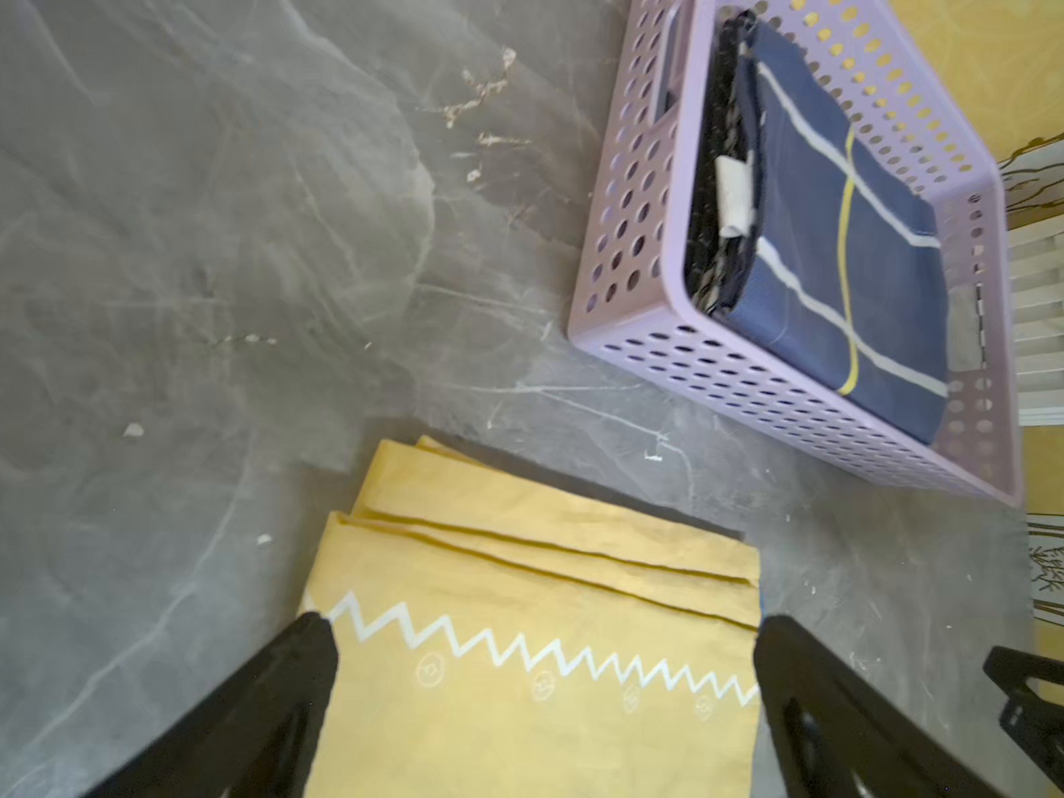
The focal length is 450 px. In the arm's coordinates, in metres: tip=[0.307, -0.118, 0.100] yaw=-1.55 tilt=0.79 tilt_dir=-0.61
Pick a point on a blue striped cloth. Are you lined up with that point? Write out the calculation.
Blue striped cloth: pixel (794, 311)
Going straight down, the gripper lands at: (429, 566)
Offset right in the picture: about 0.167 m
Offset up in the picture: about 0.104 m
Picture right, in the arm's axes = (cos(yaw), sin(yaw)) = (cos(-1.55), sin(-1.55)) = (0.021, -1.000)
Picture up, in the arm's axes = (-sin(yaw), cos(yaw)) = (1.000, 0.021)
Move = offset right * picture right + offset up * picture up = 0.167 * (0.021, -1.000) + 0.104 * (1.000, 0.021) = (0.108, -0.165) m
Target = tip + move = (0.307, -0.118) + (0.108, -0.165) = (0.415, -0.283) m
Length of the move = sqrt(0.108^2 + (-0.165)^2) = 0.197 m
Lined up (within 0.02 m)? 0.197 >= 0.02, so no
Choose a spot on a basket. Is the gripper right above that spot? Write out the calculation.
Basket: pixel (638, 325)
Going straight down, the gripper lands at: (429, 566)
Offset right in the picture: about 0.070 m
Offset up in the picture: about 0.085 m
Picture right, in the arm's axes = (cos(yaw), sin(yaw)) = (cos(-1.55), sin(-1.55)) = (0.021, -1.000)
Picture up, in the arm's axes = (-sin(yaw), cos(yaw)) = (1.000, 0.021)
Move = offset right * picture right + offset up * picture up = 0.070 * (0.021, -1.000) + 0.085 * (1.000, 0.021) = (0.086, -0.068) m
Target = tip + move = (0.307, -0.118) + (0.086, -0.068) = (0.393, -0.186) m
Length of the move = sqrt(0.086^2 + (-0.068)^2) = 0.110 m
Lined up (within 0.02 m)? 0.110 >= 0.02, so no
